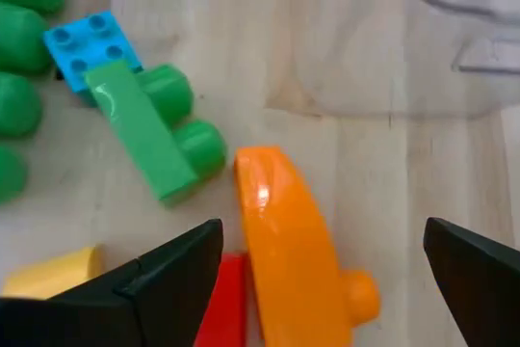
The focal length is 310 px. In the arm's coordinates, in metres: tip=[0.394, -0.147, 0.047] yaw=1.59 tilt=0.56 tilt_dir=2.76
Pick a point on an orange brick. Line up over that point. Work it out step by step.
Orange brick: at (291, 253)
Where the gripper would land: (307, 230)
Offset right in the image ≈ -0.007 m
Offset up in the image ≈ -0.009 m
Image right, in the arm's axes = (cos(yaw), sin(yaw)) = (cos(1.59), sin(1.59)) = (-0.019, 1.000)
Image up, in the arm's axes = (-sin(yaw), cos(yaw)) = (-1.000, -0.019)
Move = offset right × image right + offset up × image up = -0.007 × (-0.019, 1.000) + (-0.009) × (-1.000, -0.019) = (0.009, -0.007) m
Target = tip + move = (0.394, -0.147) + (0.009, -0.007) = (0.403, -0.154) m
Distance to move = √(0.009² + (-0.007)²) = 0.011 m
Lined up already (within 0.02 m)? 0.011 < 0.02, so yes
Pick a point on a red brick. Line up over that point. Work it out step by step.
Red brick: at (221, 301)
Where the gripper would land: (307, 230)
Offset right in the image ≈ -0.036 m
Offset up in the image ≈ -0.028 m
Image right, in the arm's axes = (cos(yaw), sin(yaw)) = (cos(1.59), sin(1.59)) = (-0.019, 1.000)
Image up, in the arm's axes = (-sin(yaw), cos(yaw)) = (-1.000, -0.019)
Move = offset right × image right + offset up × image up = -0.036 × (-0.019, 1.000) + (-0.028) × (-1.000, -0.019) = (0.029, -0.035) m
Target = tip + move = (0.394, -0.147) + (0.029, -0.035) = (0.423, -0.182) m
Distance to move = √(0.029² + (-0.035)²) = 0.045 m
Lined up already (within 0.02 m)? 0.045 ≥ 0.02, so no
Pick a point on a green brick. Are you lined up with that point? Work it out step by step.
Green brick: at (161, 130)
Where the gripper would land: (307, 230)
Offset right in the image ≈ -0.062 m
Offset up in the image ≈ 0.041 m
Image right, in the arm's axes = (cos(yaw), sin(yaw)) = (cos(1.59), sin(1.59)) = (-0.019, 1.000)
Image up, in the arm's axes = (-sin(yaw), cos(yaw)) = (-1.000, -0.019)
Move = offset right × image right + offset up × image up = -0.062 × (-0.019, 1.000) + 0.041 × (-1.000, -0.019) = (-0.040, -0.063) m
Target = tip + move = (0.394, -0.147) + (-0.040, -0.063) = (0.354, -0.210) m
Distance to move = √((-0.040)² + (-0.063)²) = 0.075 m
Lined up (within 0.02 m)? 0.075 ≥ 0.02, so no
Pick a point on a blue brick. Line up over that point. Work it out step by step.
Blue brick: at (87, 43)
Where the gripper would land: (307, 230)
Offset right in the image ≈ -0.098 m
Offset up in the image ≈ 0.083 m
Image right, in the arm's axes = (cos(yaw), sin(yaw)) = (cos(1.59), sin(1.59)) = (-0.019, 1.000)
Image up, in the arm's axes = (-sin(yaw), cos(yaw)) = (-1.000, -0.019)
Move = offset right × image right + offset up × image up = -0.098 × (-0.019, 1.000) + 0.083 × (-1.000, -0.019) = (-0.081, -0.100) m
Target = tip + move = (0.394, -0.147) + (-0.081, -0.100) = (0.313, -0.247) m
Distance to move = √((-0.081)² + (-0.100)²) = 0.129 m
Lined up already (within 0.02 m)? 0.129 ≥ 0.02, so no
